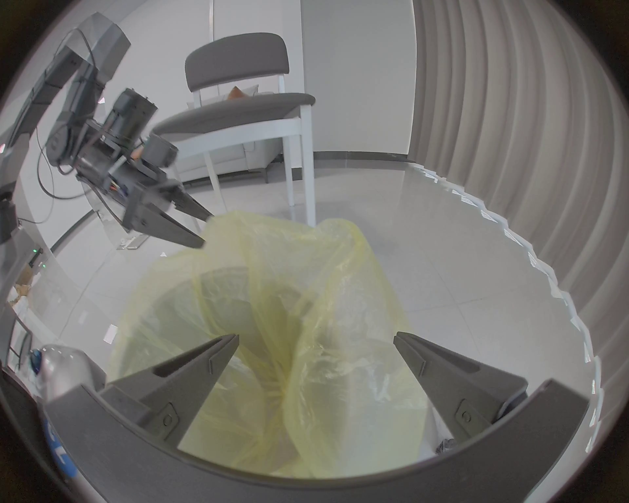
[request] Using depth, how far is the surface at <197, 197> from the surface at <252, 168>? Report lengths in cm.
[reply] 47.7 centimetres
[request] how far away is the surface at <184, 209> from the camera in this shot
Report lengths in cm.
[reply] 21.2 centimetres
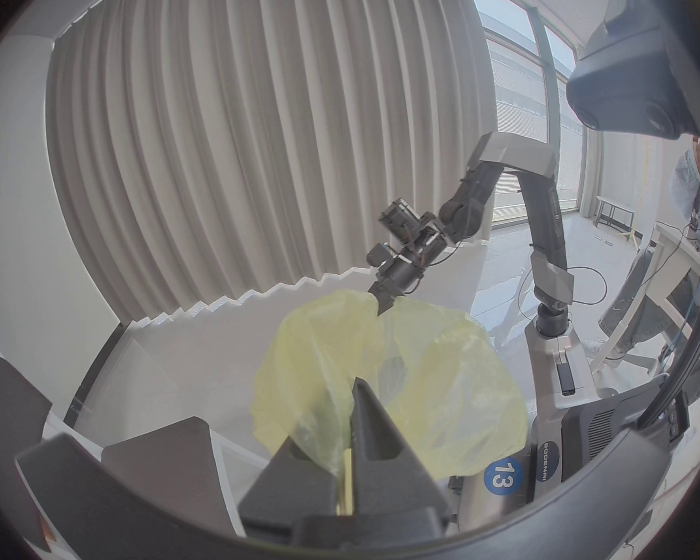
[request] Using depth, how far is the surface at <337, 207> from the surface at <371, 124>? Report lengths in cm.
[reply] 57.7 centimetres
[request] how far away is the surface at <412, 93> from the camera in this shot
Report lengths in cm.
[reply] 99.6 centimetres
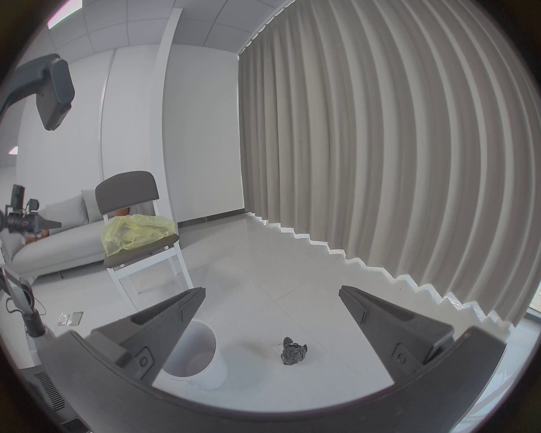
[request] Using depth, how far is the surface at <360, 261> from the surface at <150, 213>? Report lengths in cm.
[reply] 192.3 centimetres
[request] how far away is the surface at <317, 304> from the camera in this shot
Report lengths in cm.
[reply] 73.0 centimetres
